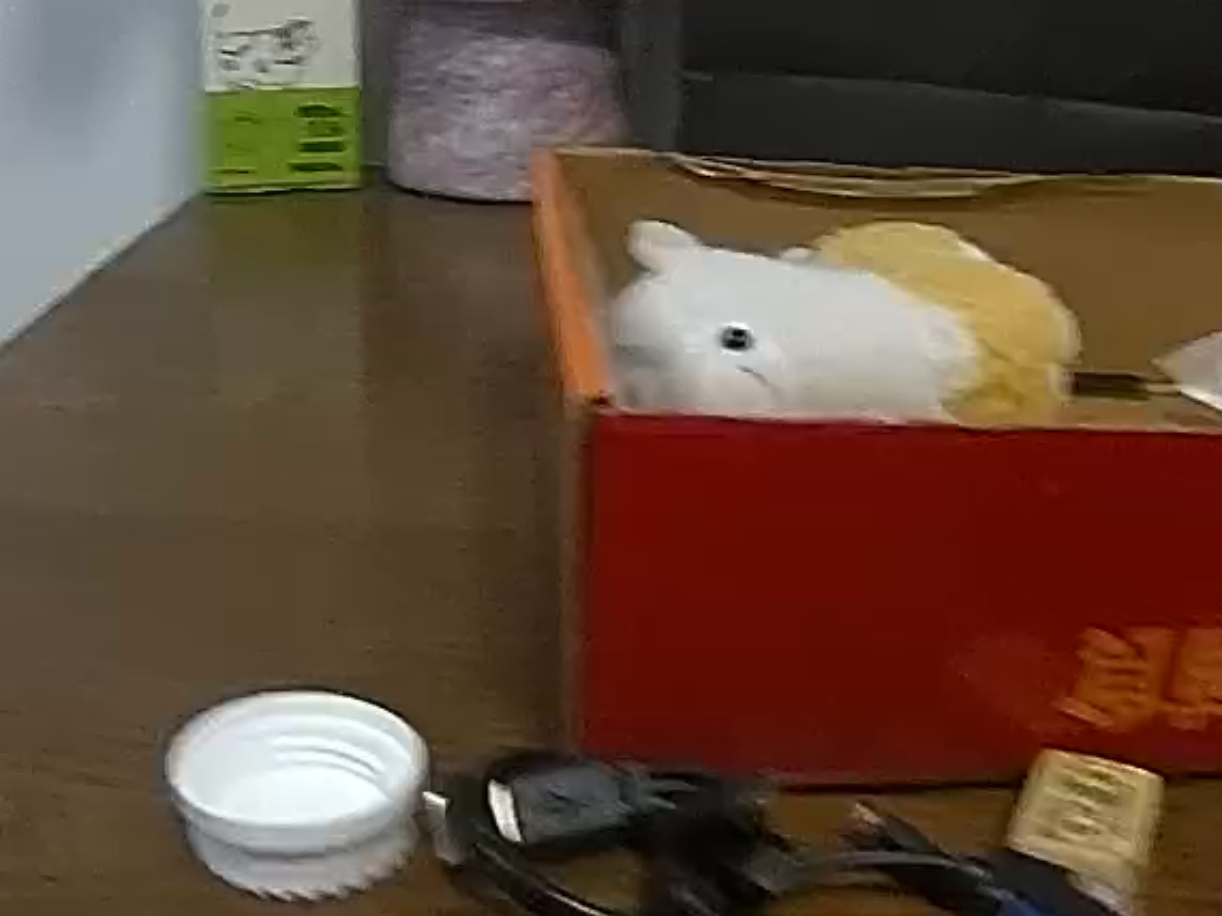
Input: Would the white cap seen at (296, 790) be narrow enough to fit between fingers spread 0.7in apart?
Output: No
Input: hey, quick one: which side does the white cap seen at (296, 790) need to scoot toward to be centred horizontally in the picture?
Output: Right
